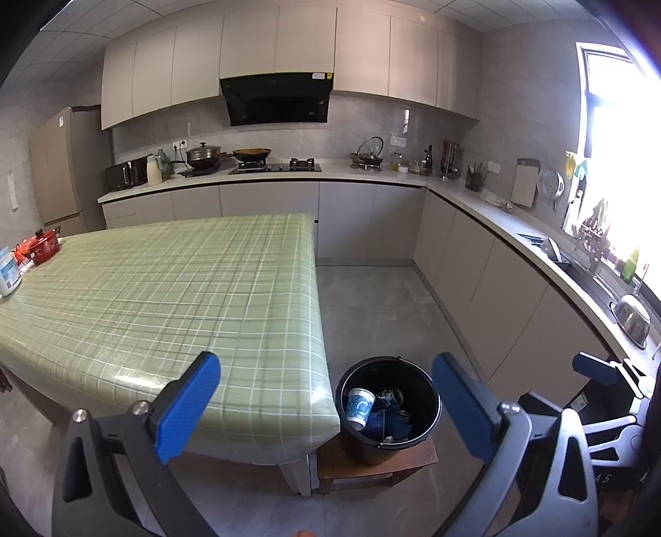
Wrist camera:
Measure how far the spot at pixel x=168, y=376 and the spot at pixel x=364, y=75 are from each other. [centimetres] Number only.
207.3

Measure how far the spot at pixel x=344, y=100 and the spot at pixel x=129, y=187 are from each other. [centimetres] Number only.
205.6

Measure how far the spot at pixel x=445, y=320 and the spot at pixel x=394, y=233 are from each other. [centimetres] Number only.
81.3

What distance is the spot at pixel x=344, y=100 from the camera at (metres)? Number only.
1.782

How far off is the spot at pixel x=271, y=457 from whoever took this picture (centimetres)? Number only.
28.8

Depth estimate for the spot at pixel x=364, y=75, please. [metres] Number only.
1.405

